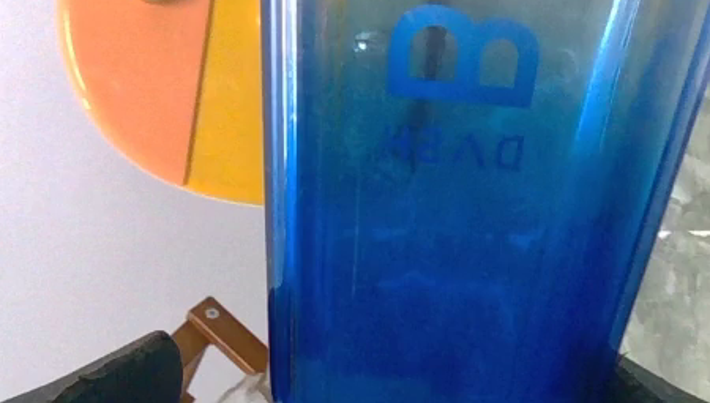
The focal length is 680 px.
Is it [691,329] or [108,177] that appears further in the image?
[108,177]

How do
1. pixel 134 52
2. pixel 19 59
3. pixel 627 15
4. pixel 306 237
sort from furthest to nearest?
pixel 19 59 > pixel 134 52 > pixel 306 237 > pixel 627 15

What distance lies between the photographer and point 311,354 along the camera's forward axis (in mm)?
111

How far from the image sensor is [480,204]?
9.7 cm

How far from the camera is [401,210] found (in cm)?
9.9

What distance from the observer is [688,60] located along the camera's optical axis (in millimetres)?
85

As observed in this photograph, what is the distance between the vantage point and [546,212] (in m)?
0.096

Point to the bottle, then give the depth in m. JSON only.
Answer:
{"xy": [445, 283], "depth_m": 0.103}

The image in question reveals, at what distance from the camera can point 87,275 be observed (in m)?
0.603

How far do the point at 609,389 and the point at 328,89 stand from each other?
7.4cm

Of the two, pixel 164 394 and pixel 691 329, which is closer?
pixel 164 394

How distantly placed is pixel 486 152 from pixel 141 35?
35.0 centimetres

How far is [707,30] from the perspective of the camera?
8.3cm

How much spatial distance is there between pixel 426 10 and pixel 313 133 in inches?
0.87

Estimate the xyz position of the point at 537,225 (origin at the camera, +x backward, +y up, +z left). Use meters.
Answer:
(-0.097, -0.003, -0.027)

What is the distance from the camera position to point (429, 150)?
0.310 feet

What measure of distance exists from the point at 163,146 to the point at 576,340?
1.150 feet

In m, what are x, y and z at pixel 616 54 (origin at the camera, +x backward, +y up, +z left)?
(-0.084, 0.018, -0.032)
